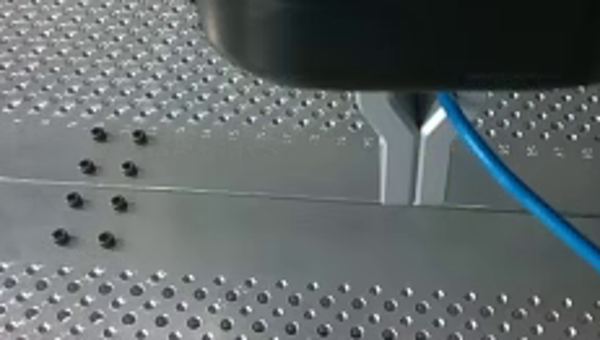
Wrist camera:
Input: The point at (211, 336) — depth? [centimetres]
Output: roughly 48.4 centimetres
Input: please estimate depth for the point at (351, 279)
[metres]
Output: roughly 0.504 metres
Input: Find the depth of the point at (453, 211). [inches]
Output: roughly 21.0 inches
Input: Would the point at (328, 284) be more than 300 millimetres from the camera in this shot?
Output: yes
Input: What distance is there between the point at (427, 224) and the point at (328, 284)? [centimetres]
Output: roughly 8.1 centimetres
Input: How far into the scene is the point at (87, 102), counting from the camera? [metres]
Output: roughly 0.611 metres
